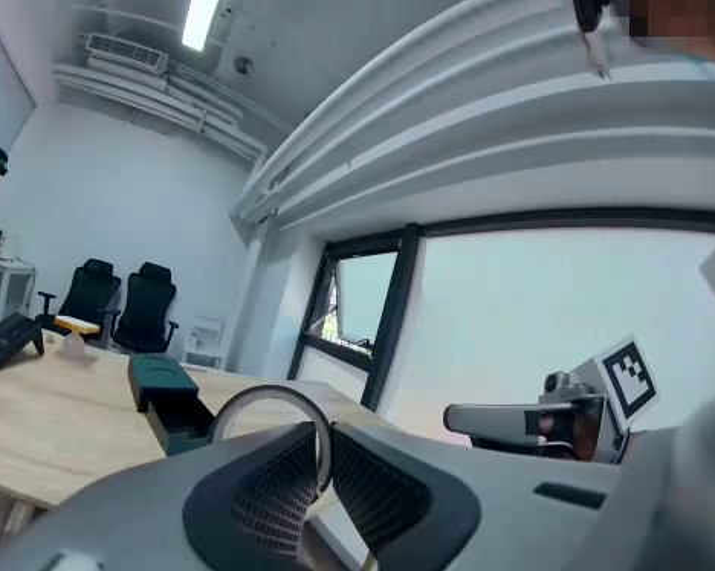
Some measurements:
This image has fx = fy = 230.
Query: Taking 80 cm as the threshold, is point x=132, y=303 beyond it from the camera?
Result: Yes.
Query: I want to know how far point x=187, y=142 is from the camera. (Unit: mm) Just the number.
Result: 2159
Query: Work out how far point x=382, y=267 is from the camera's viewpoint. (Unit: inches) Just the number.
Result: 70.9
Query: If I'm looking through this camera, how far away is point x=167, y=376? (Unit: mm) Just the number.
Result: 457
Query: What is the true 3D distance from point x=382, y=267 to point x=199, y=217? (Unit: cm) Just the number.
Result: 219.9
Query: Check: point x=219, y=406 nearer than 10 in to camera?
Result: No.
